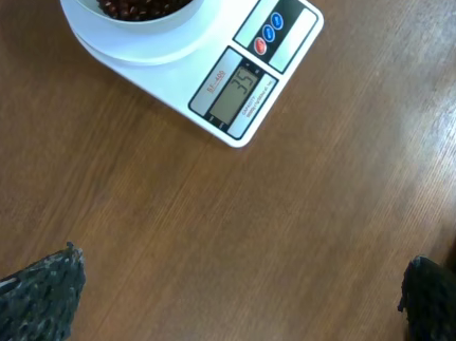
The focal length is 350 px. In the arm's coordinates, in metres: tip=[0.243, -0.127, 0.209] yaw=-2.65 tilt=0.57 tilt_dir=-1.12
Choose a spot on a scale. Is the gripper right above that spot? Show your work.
Scale: at (214, 67)
Where the gripper would land: (241, 216)
Error right in the picture ≈ -0.025 m
Error up in the picture ≈ 0.133 m
Picture right, in the arm's axes = (cos(yaw), sin(yaw)) = (cos(-2.65), sin(-2.65)) = (-0.882, -0.472)
Picture up, in the arm's axes = (-sin(yaw), cos(yaw)) = (0.472, -0.882)
Move = error right × picture right + error up × picture up = -0.025 × (-0.882, -0.472) + 0.133 × (0.472, -0.882) = (0.085, -0.106) m
New position = tip + move = (0.243, -0.127) + (0.085, -0.106) = (0.328, -0.233) m
Distance to move = √(0.085² + (-0.106)²) = 0.136 m
Lined up (within 0.02 m)? 0.136 ≥ 0.02, so no
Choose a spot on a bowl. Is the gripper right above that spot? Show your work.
Bowl: at (148, 25)
Where the gripper would land: (241, 216)
Error right in the picture ≈ -0.069 m
Error up in the picture ≈ 0.140 m
Picture right, in the arm's axes = (cos(yaw), sin(yaw)) = (cos(-2.65), sin(-2.65)) = (-0.882, -0.472)
Picture up, in the arm's axes = (-sin(yaw), cos(yaw)) = (0.472, -0.882)
Move = error right × picture right + error up × picture up = -0.069 × (-0.882, -0.472) + 0.140 × (0.472, -0.882) = (0.127, -0.091) m
New position = tip + move = (0.243, -0.127) + (0.127, -0.091) = (0.370, -0.218) m
Distance to move = √(0.127² + (-0.091)²) = 0.156 m
Lined up (within 0.02 m)? 0.156 ≥ 0.02, so no
